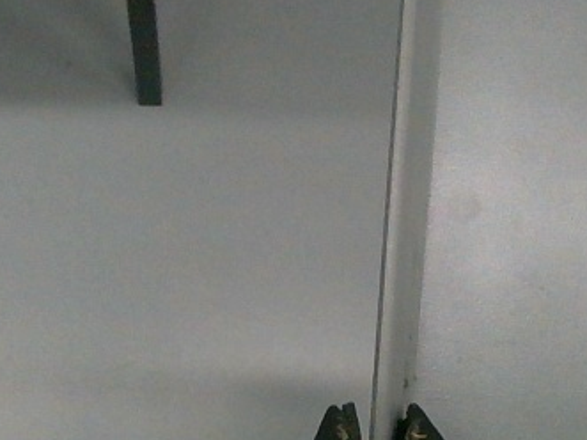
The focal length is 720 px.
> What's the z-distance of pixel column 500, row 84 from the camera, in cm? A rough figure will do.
12
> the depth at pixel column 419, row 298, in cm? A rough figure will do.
12
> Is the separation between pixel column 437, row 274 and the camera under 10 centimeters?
No
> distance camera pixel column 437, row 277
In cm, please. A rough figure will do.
12
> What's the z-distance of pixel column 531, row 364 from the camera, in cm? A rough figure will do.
11
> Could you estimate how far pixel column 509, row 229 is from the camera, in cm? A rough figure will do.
11
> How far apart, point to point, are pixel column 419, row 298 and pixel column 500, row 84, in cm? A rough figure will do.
4
